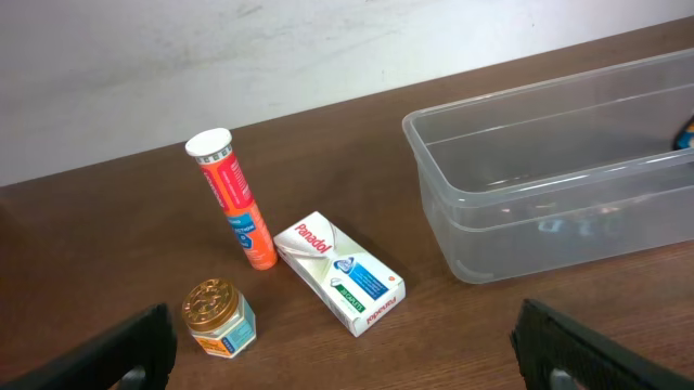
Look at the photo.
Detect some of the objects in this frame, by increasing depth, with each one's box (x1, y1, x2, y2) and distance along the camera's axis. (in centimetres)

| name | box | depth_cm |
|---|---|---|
| small jar with gold lid | [182, 278, 256, 359] | 24.2 |
| orange tube with white cap | [185, 128, 277, 270] | 25.3 |
| white Panadol box | [274, 211, 406, 336] | 26.7 |
| clear plastic container | [403, 50, 694, 284] | 35.5 |

